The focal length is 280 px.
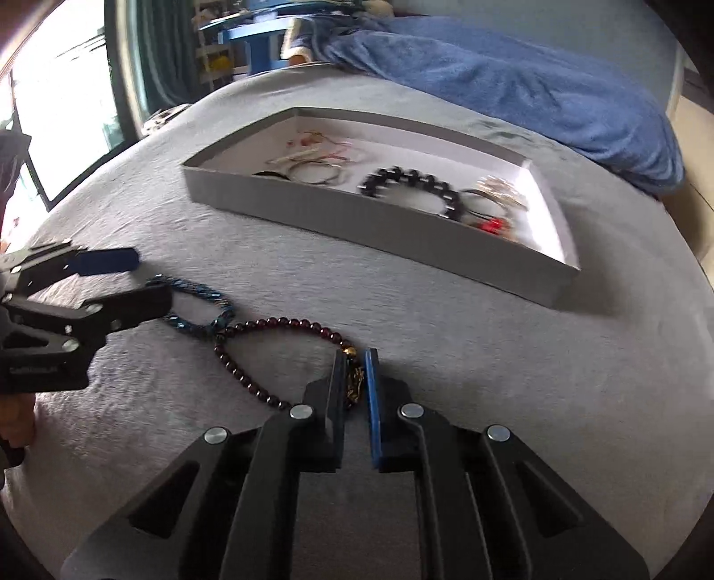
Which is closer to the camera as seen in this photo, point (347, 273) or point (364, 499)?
point (364, 499)

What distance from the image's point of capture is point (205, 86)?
1.330m

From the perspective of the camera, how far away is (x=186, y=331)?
0.417 feet

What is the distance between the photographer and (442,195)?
0.680 ft

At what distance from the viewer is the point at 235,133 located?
0.215 m

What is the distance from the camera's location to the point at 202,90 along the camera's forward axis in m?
1.340

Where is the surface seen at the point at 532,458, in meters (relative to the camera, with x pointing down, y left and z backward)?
(0.044, -0.047, -0.051)

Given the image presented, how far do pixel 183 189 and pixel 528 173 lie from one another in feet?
1.160

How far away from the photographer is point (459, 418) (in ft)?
0.350

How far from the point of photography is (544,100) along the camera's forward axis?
479 mm

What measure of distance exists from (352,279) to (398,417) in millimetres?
91

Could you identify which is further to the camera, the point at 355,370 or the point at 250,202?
the point at 250,202

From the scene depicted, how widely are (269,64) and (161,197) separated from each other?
181.0 centimetres

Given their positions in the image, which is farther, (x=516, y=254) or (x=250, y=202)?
(x=250, y=202)

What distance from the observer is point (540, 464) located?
4.8 centimetres

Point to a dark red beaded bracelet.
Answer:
[277,323]

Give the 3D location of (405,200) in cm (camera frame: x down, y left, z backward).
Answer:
(-7.2, -4.1, -20.5)

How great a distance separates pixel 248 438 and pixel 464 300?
129mm
